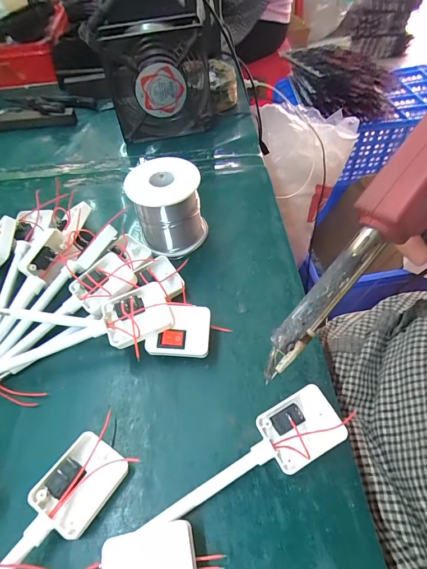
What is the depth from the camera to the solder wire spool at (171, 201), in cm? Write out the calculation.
Opposite edges: (168, 156), (167, 257)
Physical size parallel to the image plane ≈ 9.5 cm
Apparent size = sqrt((168 - 167)^2 + (257 - 156)^2) = 101 px
Focal length ≈ 330 px
Depth = focal length * physical size / apparent size = 330 * 9.5 / 101 = 31.0 cm
